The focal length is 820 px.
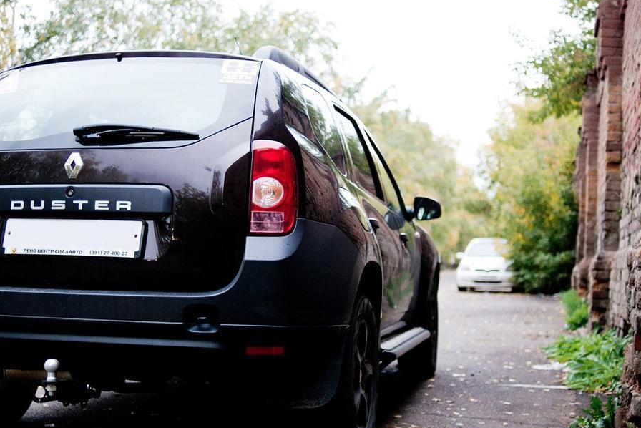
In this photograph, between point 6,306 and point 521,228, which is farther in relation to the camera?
point 521,228

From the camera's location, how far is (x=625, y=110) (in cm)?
784

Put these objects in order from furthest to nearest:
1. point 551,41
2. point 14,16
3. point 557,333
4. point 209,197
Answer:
1. point 14,16
2. point 551,41
3. point 557,333
4. point 209,197

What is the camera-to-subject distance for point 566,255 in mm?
19762

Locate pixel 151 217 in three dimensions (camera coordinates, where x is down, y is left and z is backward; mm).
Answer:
(16, 684, -3272)

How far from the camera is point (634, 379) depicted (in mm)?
4319

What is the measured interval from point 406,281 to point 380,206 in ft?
2.54

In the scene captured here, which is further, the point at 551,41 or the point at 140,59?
the point at 551,41

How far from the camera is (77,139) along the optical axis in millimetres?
3431

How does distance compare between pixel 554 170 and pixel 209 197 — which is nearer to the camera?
pixel 209 197

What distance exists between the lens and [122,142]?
3381 mm

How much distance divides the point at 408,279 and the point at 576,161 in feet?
43.3

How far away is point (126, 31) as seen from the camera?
82.6 feet

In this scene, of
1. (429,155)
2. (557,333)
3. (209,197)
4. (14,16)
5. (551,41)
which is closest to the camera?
(209,197)

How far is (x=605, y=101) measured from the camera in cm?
930

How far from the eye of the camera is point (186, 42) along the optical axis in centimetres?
2602

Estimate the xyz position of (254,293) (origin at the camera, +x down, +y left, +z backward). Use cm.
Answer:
(31, 26, -316)

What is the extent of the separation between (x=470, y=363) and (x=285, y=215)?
5066 millimetres

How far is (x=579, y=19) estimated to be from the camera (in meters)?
14.3

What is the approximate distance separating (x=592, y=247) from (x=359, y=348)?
9.28m

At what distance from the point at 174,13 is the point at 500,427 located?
23.9 metres

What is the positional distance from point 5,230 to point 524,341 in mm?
7722

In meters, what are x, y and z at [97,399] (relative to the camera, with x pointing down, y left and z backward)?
(1.19, 1.44, -5.19)
